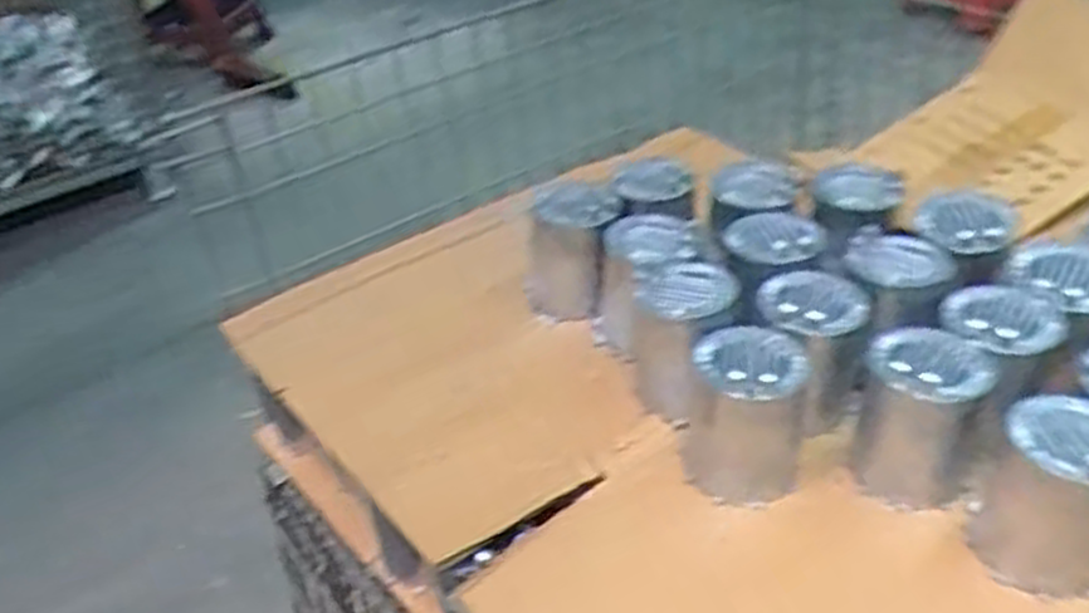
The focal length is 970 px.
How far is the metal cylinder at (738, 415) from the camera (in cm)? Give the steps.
Edges: (754, 325), (735, 503)
Physical size ~ 14.5 cm
Size in the image = sqrt((754 - 735)**2 + (503 - 325)**2) = 179 px
Distance = focal length * physical size / size in the image = 970 * 14.5 / 179 = 78.6 cm
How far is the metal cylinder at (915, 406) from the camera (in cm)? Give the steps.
Edges: (946, 331), (882, 498)
Physical size ~ 14.1 cm
Size in the image = sqrt((946 - 882)**2 + (498 - 331)**2) = 179 px
Distance = focal length * physical size / size in the image = 970 * 14.1 / 179 = 76.4 cm
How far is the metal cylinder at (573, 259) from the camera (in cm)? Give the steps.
Edges: (584, 180), (546, 316)
Physical size ~ 14.5 cm
Size in the image = sqrt((584 - 546)**2 + (316 - 180)**2) = 141 px
Distance = focal length * physical size / size in the image = 970 * 14.5 / 141 = 99.8 cm
